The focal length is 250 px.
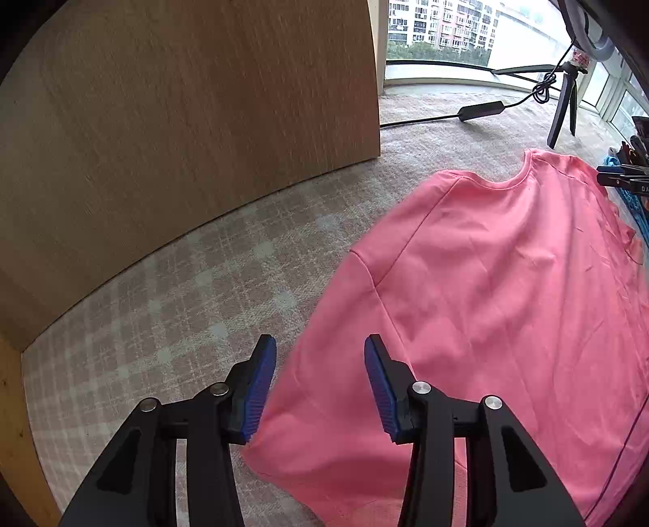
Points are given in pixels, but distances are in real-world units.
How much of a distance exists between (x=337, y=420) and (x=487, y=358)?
93 millimetres

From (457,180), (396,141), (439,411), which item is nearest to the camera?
(439,411)

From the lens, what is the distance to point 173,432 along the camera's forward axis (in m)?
0.061

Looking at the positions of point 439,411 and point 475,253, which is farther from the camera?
point 475,253

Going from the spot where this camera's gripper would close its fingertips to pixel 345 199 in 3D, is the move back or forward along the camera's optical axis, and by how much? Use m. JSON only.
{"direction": "forward", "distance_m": 0.035}

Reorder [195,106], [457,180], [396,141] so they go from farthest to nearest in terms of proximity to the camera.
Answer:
[396,141] → [457,180] → [195,106]

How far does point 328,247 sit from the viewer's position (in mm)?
150

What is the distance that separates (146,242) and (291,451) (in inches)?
7.14

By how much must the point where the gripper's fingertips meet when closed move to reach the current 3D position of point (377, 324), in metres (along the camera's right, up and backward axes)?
(0.031, 0.007, -0.002)

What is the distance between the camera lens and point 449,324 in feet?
0.417

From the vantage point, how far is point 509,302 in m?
0.126

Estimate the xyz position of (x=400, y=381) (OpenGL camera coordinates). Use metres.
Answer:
(0.028, -0.038, -0.081)

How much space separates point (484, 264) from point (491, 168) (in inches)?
4.37

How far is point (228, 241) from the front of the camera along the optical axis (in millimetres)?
157

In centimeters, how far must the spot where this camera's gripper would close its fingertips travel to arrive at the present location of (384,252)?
6.3

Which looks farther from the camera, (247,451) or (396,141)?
(396,141)

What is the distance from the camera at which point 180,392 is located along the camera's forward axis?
0.119 meters

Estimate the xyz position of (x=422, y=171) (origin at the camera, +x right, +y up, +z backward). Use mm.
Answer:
(79, 81, -173)

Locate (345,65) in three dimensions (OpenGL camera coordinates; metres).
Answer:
(0.018, 0.150, -0.132)

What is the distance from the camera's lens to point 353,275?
0.141 m

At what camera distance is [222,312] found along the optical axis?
138mm

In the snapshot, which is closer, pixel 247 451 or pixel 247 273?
pixel 247 451

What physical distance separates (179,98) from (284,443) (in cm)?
21.2

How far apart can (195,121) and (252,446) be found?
0.202m

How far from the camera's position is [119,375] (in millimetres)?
122

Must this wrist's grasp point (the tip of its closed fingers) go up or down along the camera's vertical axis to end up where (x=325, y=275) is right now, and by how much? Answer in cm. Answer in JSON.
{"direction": "up", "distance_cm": 3.4}

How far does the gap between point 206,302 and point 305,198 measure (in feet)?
0.315
